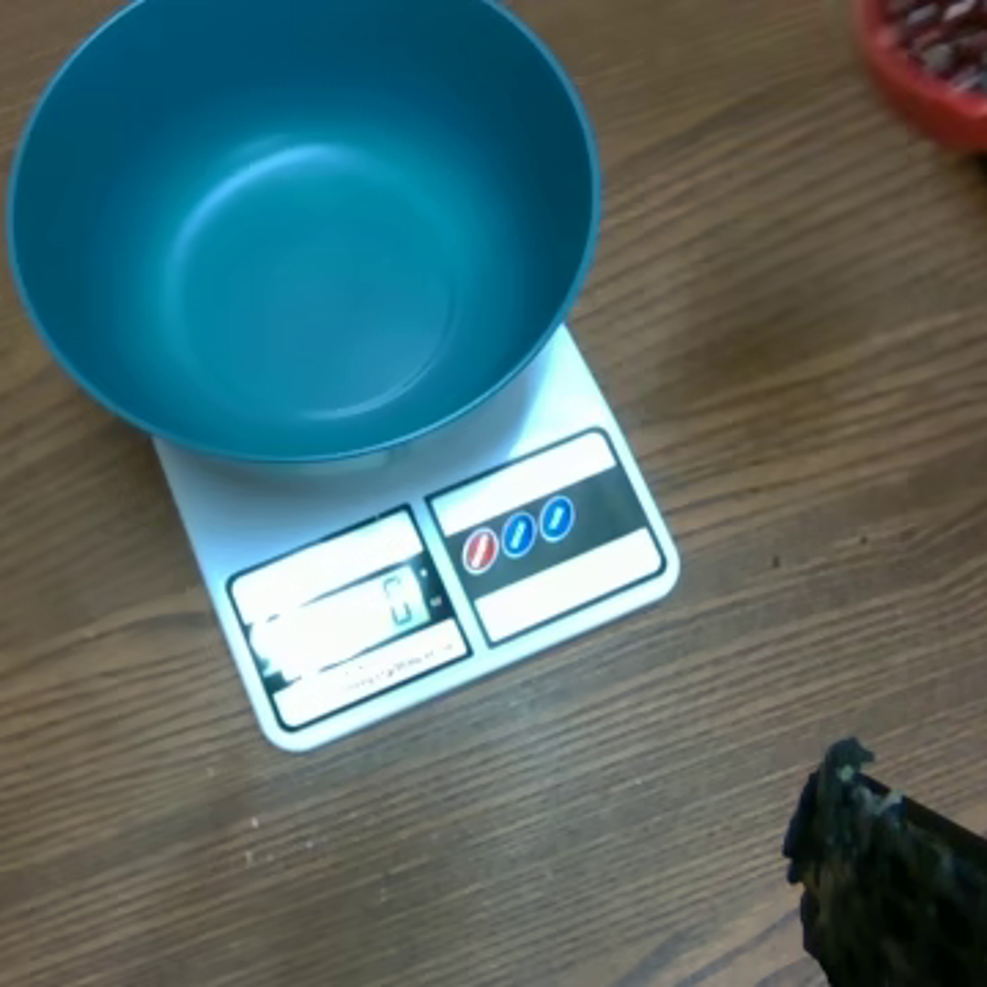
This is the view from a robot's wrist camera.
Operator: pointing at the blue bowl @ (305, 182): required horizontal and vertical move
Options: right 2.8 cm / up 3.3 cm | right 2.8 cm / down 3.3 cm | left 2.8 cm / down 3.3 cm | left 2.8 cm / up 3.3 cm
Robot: left 2.8 cm / up 3.3 cm
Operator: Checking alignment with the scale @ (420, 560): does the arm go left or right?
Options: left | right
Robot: right
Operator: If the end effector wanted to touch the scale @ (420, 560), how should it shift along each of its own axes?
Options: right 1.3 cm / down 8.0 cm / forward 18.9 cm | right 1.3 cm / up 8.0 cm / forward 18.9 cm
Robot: right 1.3 cm / down 8.0 cm / forward 18.9 cm
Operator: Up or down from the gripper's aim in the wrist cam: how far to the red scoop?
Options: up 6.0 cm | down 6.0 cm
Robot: up 6.0 cm
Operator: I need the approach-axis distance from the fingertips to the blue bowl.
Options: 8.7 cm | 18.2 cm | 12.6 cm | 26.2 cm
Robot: 26.2 cm
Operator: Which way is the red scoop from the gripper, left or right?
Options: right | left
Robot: right
